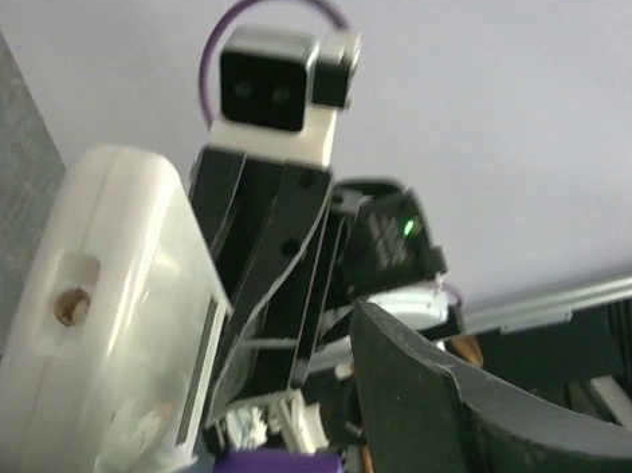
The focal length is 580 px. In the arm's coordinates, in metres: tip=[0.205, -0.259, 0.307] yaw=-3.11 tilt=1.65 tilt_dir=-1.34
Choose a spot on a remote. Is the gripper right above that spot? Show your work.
Remote: pixel (99, 332)
Spot straight below the gripper: left of the picture
Gap right in the picture: about -0.051 m (as if seen from straight overhead; perspective puts the point's pixel right of the landing spot)
Gap up in the picture: about -0.051 m
Picture right, in the arm's axes = (cos(yaw), sin(yaw)) = (cos(-3.11), sin(-3.11)) = (-1.000, -0.032)
Picture up, in the arm's axes = (-sin(yaw), cos(yaw)) = (0.032, -1.000)
Move = gap right * picture right + gap up * picture up = -0.051 * (-1.000, -0.032) + (-0.051) * (0.032, -1.000) = (0.049, 0.053) m
Goal = tip + move = (0.205, -0.259) + (0.049, 0.053) = (0.254, -0.206) m
Distance to move = sqrt(0.049^2 + 0.053^2) = 0.072 m
Lined up (within 0.02 m)? 0.072 >= 0.02, so no
